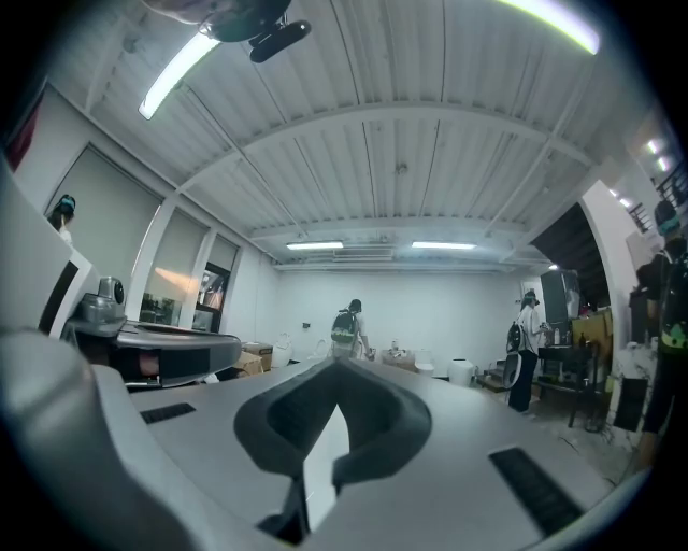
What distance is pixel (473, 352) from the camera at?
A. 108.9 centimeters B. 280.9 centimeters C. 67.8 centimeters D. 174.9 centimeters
B.
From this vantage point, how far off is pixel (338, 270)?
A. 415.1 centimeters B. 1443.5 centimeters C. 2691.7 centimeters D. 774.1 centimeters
A.
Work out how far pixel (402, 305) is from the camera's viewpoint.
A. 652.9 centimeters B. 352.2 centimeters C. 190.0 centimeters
B.
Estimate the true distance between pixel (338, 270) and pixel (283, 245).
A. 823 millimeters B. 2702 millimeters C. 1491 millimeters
C.
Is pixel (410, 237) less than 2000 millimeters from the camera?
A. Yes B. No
B.
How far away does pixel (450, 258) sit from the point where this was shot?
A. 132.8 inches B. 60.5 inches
A.
